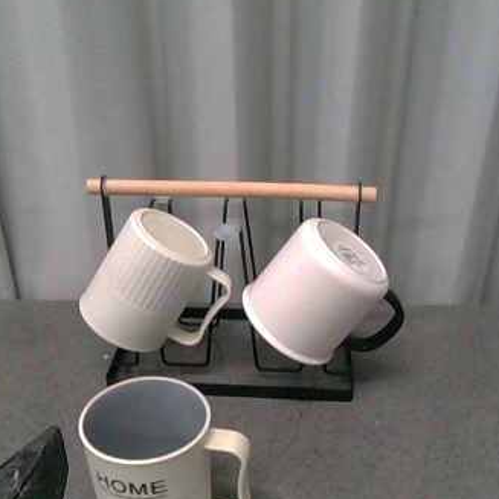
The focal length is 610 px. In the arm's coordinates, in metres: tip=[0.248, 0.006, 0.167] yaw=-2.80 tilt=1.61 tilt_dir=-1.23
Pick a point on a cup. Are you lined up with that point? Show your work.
Cup: pixel (147, 432)
Going straight down, the gripper lands: below the image
Gap right in the image ≈ -0.094 m
Gap up in the image ≈ 0.271 m
Image right, in the arm's axes = (cos(yaw), sin(yaw)) = (cos(-2.80), sin(-2.80)) = (-0.942, -0.335)
Image up, in the arm's axes = (-sin(yaw), cos(yaw)) = (0.335, -0.942)
Move = gap right · image right + gap up · image up = -0.094 · (-0.942, -0.335) + 0.271 · (0.335, -0.942) = (0.179, -0.224) m
New position = tip + move = (0.248, 0.006) + (0.179, -0.224) = (0.427, -0.218) m
Length of the move = √(0.179² + (-0.224)²) = 0.287 m
Lined up (within 0.02 m)? 0.287 ≥ 0.02, so no
